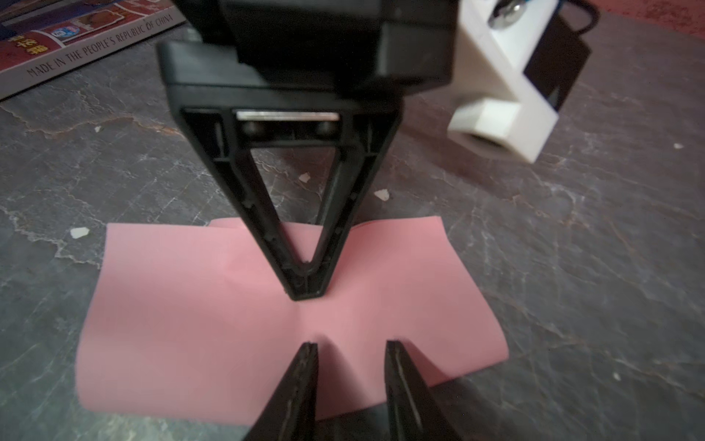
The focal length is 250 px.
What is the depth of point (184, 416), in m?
0.087
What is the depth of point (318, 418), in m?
0.090
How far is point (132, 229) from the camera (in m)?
0.123
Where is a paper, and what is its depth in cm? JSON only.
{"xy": [194, 333], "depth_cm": 10.0}
